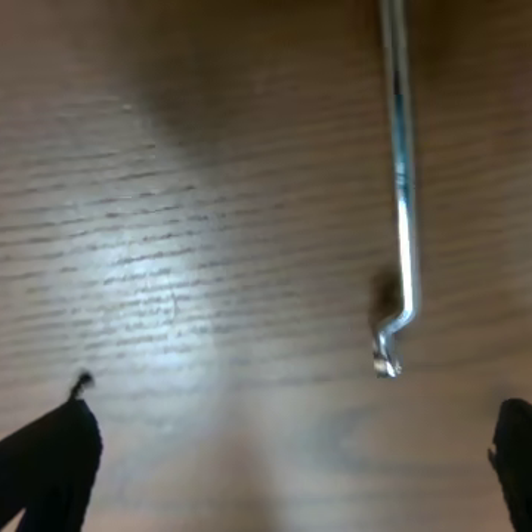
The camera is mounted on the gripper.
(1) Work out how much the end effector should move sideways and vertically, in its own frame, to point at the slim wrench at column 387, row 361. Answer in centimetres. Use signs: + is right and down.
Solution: [3.5, 3.5]
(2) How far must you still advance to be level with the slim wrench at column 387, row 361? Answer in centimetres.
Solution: 7.5
